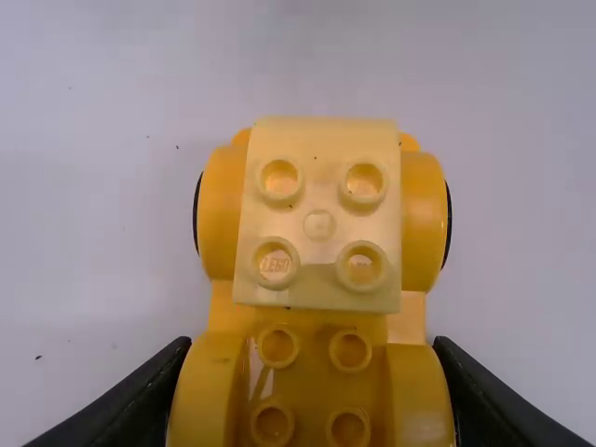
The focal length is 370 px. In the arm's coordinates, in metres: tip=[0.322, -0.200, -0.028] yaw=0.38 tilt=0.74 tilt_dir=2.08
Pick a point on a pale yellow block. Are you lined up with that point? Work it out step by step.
Pale yellow block: at (318, 226)
Where the gripper would land, going straight down: (307, 358)
Error right in the picture ≈ 0.006 m
Error up in the picture ≈ 0.027 m
Picture right, in the arm's axes = (cos(yaw), sin(yaw)) = (cos(0.38), sin(0.38)) = (0.929, 0.371)
Picture up, in the arm's axes = (-sin(yaw), cos(yaw)) = (-0.371, 0.929)
Move = error right * picture right + error up * picture up = 0.006 * (0.929, 0.371) + 0.027 * (-0.371, 0.929) = (-0.004, 0.027) m
Goal = tip + move = (0.322, -0.200) + (-0.004, 0.027) = (0.318, -0.173) m
Length of the move = sqrt((-0.004)^2 + 0.027^2) = 0.027 m
Lined up (within 0.02 m)? 0.027 >= 0.02, so no
